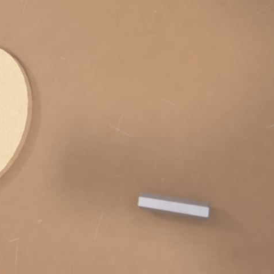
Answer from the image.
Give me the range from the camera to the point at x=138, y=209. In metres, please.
roughly 0.149 metres
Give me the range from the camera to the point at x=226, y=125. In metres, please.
roughly 0.141 metres
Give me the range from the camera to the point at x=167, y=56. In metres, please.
roughly 0.157 metres
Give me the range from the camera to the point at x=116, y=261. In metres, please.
roughly 0.148 metres
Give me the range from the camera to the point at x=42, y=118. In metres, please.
roughly 0.178 metres
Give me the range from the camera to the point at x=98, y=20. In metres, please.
roughly 0.176 metres
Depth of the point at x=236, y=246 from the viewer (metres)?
roughly 0.131 metres
